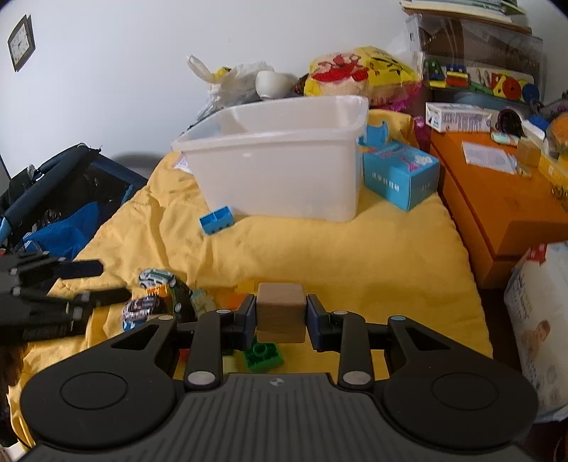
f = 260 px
Depth to the wooden block at (281,310), please.

12.3 cm

Which one's further back, the white plastic bin at (284,170) or the green brick at (265,355)?

The white plastic bin

what depth is pixel (283,235) at

35.4 cm

Can you measure the yellow cloth at (355,249) to pixel (448,314)?

13.6 cm

How far does the teal carton at (401,173) lie from the point of view of this shot?

33.0 cm

Estimate the camera's range to the blue brick at (216,220).

37.7 cm

Which is the more distant of the yellow cloth at (355,249) and the orange box at (497,206)?

The yellow cloth

